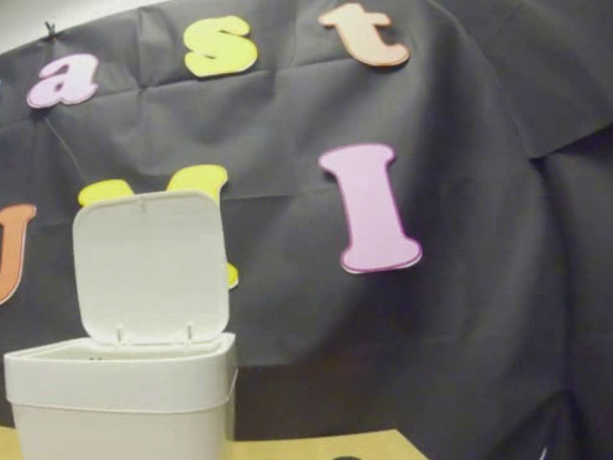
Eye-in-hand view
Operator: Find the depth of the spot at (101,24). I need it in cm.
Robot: I'd estimate 98.0 centimetres.
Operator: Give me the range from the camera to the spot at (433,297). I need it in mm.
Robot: I'd say 766 millimetres.
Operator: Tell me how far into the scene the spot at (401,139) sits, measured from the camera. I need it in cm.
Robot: Approximately 83.4 centimetres.
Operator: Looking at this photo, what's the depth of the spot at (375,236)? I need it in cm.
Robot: Approximately 78.0 centimetres.
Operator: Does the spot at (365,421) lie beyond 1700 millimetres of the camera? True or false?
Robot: false
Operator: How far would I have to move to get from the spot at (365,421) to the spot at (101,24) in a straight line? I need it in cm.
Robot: Best guess: 140.7 centimetres.
